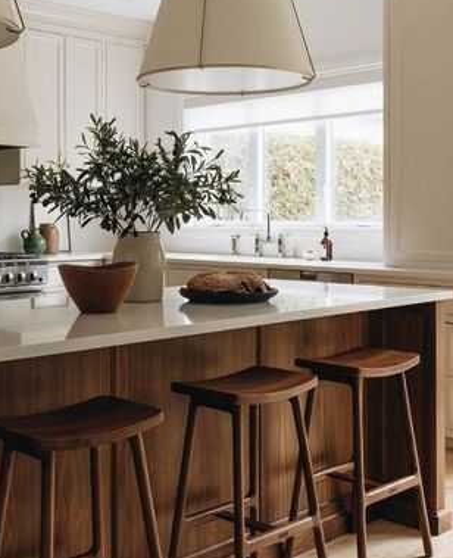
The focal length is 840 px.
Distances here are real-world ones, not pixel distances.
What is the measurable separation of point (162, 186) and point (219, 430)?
32.4 inches

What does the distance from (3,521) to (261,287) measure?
122 centimetres

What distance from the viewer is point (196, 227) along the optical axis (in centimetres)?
647

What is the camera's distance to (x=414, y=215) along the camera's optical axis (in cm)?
466

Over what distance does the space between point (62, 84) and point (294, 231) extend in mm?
1955

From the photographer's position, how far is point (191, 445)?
256cm

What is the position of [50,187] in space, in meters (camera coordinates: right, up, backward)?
(-0.56, 0.29, -2.62)

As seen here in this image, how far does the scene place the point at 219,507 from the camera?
2.79 metres

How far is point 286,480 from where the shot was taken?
3.05 m

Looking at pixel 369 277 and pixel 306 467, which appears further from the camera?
pixel 369 277

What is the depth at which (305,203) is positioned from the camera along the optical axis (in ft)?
19.3

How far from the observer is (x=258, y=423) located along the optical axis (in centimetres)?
288

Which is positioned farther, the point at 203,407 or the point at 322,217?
the point at 322,217

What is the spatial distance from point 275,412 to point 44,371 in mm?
995

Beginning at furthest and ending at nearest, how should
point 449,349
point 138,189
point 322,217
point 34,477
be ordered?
point 322,217
point 449,349
point 138,189
point 34,477

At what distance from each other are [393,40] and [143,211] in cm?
242

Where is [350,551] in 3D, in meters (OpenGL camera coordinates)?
(0.44, -0.97, -3.13)

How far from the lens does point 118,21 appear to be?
617 cm

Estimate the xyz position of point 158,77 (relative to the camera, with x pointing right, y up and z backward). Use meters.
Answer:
(-0.24, 0.70, -2.88)

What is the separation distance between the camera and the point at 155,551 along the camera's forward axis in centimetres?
213

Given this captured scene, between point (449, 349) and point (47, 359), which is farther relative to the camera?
point (449, 349)

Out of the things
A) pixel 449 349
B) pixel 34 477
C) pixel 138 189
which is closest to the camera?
pixel 34 477

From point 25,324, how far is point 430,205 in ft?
9.43
